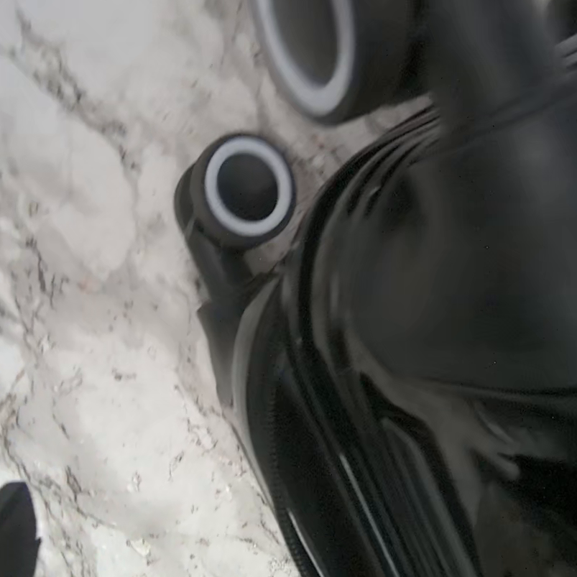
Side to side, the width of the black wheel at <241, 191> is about 5.0 centimetres.
